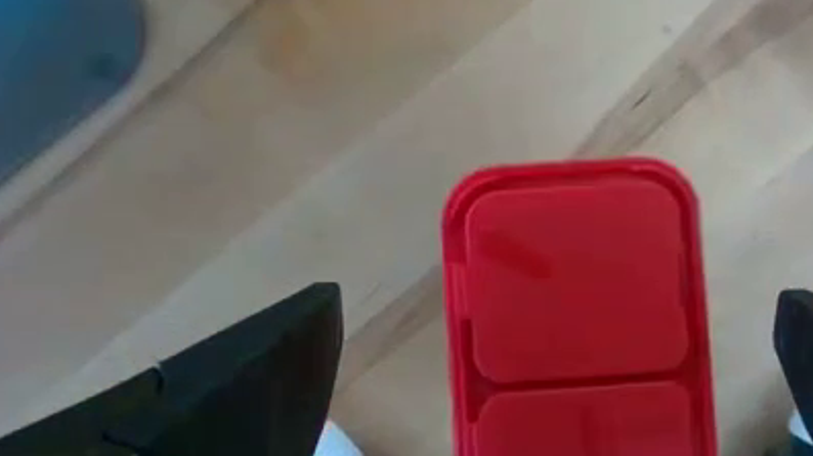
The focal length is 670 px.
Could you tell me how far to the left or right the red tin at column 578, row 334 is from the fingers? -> 0.003 metres to the right
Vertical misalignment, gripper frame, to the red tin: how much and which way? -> 0.007 metres down
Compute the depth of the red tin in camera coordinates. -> 0.116 metres
